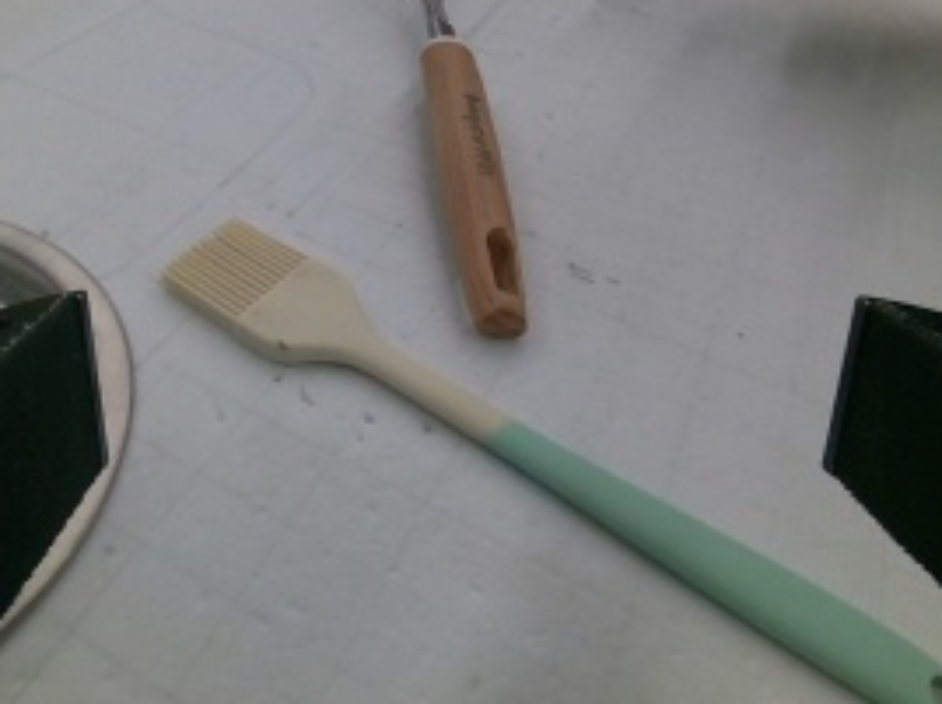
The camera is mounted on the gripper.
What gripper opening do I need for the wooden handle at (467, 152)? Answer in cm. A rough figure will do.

2 centimeters

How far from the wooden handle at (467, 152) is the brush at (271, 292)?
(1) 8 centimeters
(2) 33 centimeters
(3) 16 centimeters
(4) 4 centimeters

1

